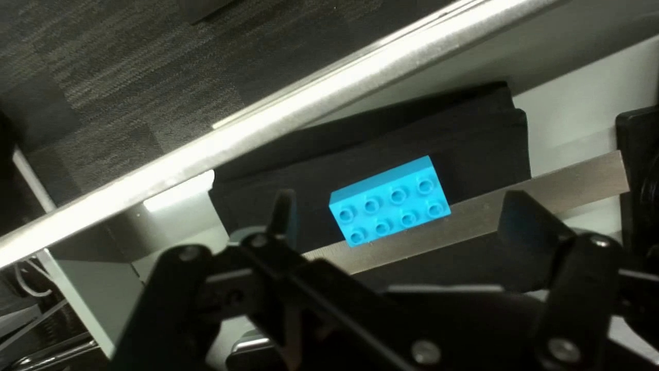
Q: Ranking the spot at pixel (52, 142) and the spot at pixel (607, 207) by distance from the camera, which comes out farther? Return JSON.
A: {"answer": "spot at pixel (52, 142)"}
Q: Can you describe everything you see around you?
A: I'm looking down into an open, light-coloured drawer or bin with a bright blue toy brick lying on top of black items and a flat metallic strip. My dark gripper fingers are in the foreground, on either side of the brick. Beyond the pale edge there is a dark, patterned carpet floor.
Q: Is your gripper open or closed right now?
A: My gripper is open.
Q: depth of the point near (479, 138)
Use cm. Return JSON.
A: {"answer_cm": 24.3}
Q: Identify the one closer to the camera: the spot at pixel (108, 61) or the spot at pixel (258, 162). Return JSON.
A: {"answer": "spot at pixel (258, 162)"}
Q: Depth estimate for the spot at pixel (92, 36), please. Use cm. Return JSON.
A: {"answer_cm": 112.7}
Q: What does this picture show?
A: It shows a bright blue studded toy brick resting on dark items and a metal strip inside a pale drawer or bin, seen from above past black gripper fingers.
